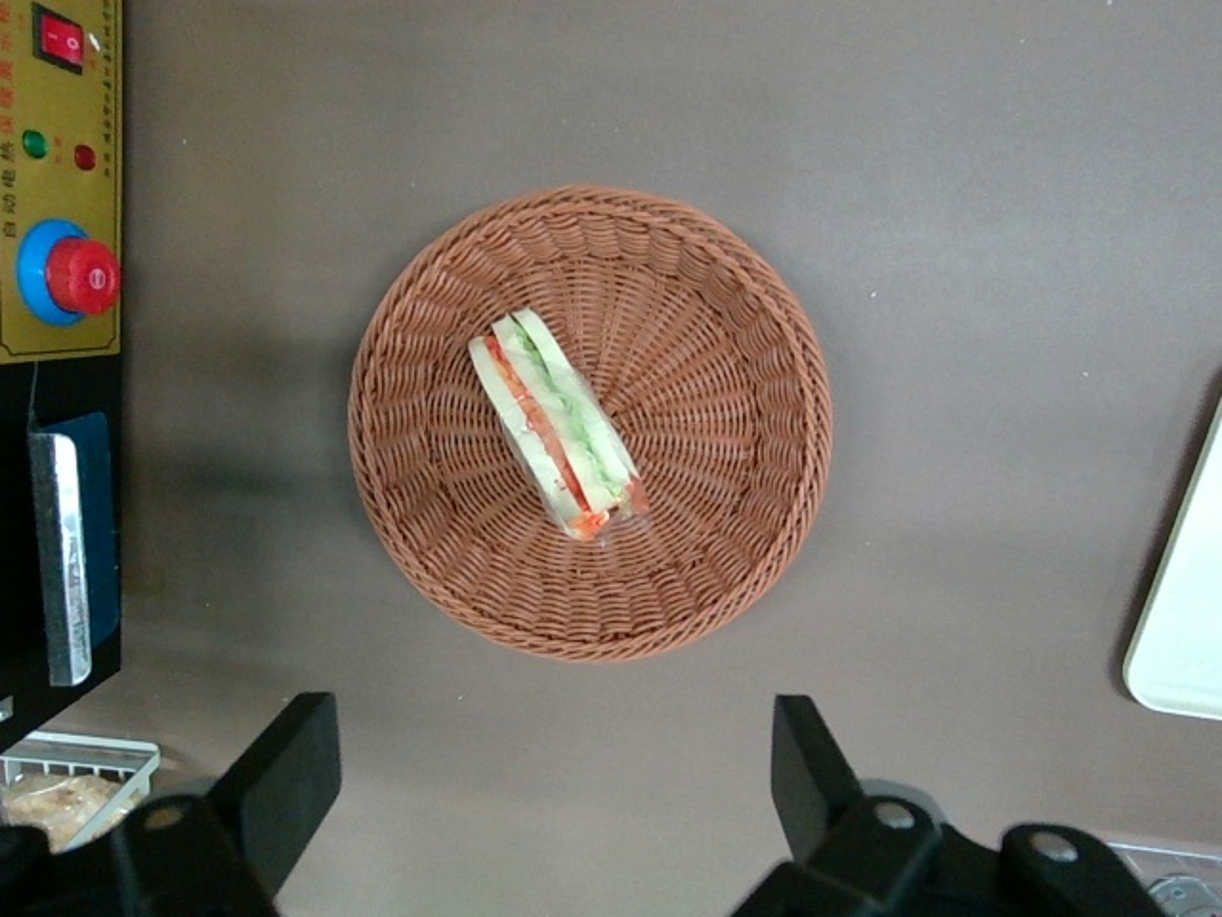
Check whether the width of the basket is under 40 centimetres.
yes
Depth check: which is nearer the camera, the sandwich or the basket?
The sandwich and the basket differ in depth, and the closer of them is the sandwich.
